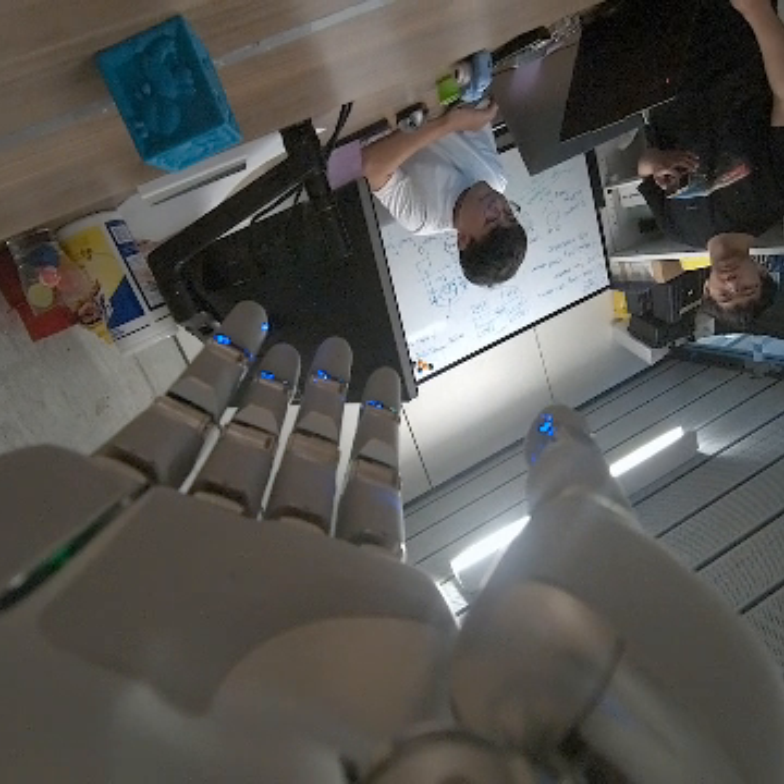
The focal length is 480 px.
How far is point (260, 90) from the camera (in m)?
0.433
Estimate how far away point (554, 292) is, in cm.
247.5
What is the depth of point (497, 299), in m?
2.376
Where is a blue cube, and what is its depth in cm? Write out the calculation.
Position in the image: (155, 66)
Edges: (122, 119), (217, 75)
Span in the image = sqrt((217 - 122)^2 + (119 - 75)^2) = 105 px
Real span: about 5.9 cm
Depth = focal length * real span / span in the image = 480 * 5.9 / 105 = 27.0 cm
